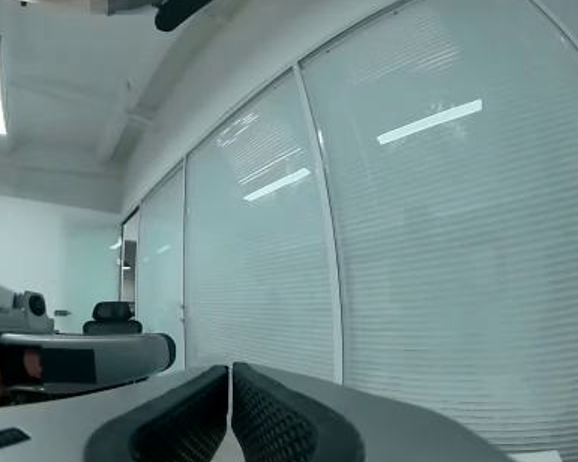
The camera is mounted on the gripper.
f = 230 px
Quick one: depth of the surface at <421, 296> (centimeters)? 65.8 centimeters
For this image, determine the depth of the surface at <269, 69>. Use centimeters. 120.4 centimeters
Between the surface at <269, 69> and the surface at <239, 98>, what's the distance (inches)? 10.4 inches
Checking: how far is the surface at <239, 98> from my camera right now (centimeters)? 133.6 centimeters
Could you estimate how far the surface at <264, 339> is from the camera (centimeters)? 96.6 centimeters
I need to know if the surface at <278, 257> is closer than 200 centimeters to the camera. Yes
